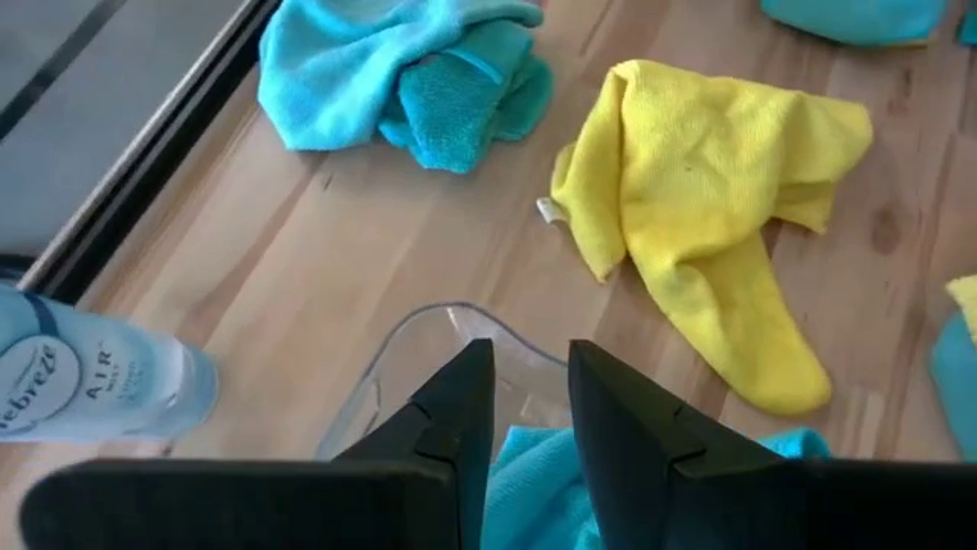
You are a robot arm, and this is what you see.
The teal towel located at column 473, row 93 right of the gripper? no
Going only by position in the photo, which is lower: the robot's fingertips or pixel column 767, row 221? The robot's fingertips are lower in the photo.
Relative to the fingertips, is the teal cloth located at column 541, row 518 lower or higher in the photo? The teal cloth located at column 541, row 518 is lower in the photo.
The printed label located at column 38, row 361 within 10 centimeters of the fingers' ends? no
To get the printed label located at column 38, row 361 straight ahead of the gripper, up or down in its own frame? You'd move down.
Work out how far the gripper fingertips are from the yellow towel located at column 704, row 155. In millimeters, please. That's about 254 millimeters.
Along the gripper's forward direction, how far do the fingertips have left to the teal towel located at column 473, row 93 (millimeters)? The teal towel located at column 473, row 93: 234 millimeters.
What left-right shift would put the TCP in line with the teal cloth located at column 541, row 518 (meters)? Approximately 0.014 meters to the right.
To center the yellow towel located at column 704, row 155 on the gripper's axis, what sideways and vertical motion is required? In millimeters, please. The gripper should go 122 millimeters to the right and 23 millimeters up.
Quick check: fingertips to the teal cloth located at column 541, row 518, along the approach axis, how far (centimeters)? 9.3 centimeters from the fingertips.
